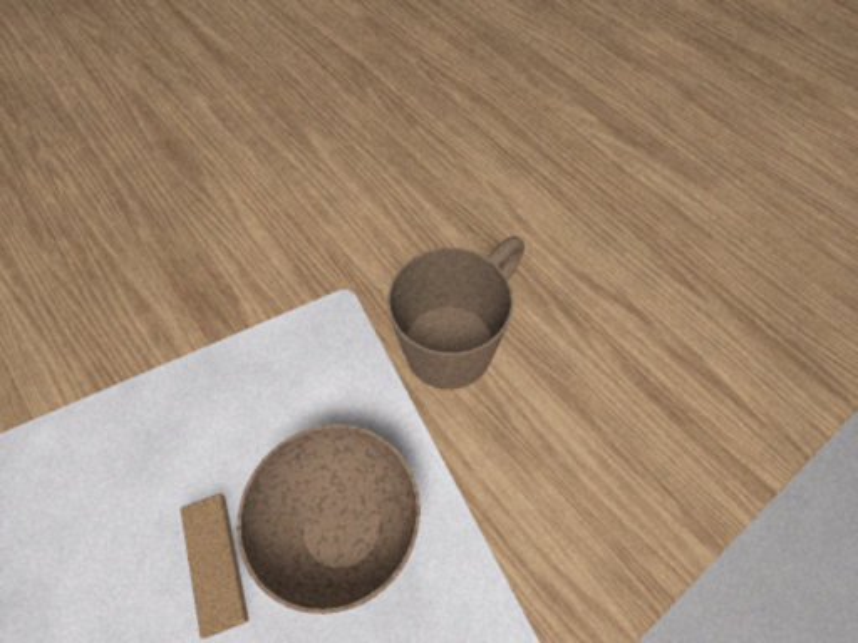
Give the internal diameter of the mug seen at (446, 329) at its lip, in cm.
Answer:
7.0 cm
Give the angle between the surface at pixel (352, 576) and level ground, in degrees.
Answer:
49°
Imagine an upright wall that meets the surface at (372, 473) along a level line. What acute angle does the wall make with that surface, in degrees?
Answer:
36°
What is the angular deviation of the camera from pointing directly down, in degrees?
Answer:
29°
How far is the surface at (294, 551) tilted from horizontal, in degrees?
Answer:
48°
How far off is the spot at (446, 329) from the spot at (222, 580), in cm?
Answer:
19.8 cm
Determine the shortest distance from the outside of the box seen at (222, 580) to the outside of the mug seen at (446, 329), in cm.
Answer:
13.4 cm
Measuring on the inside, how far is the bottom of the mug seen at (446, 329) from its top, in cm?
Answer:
5.8 cm
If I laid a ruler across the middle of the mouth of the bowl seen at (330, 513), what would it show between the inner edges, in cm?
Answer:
8.8 cm
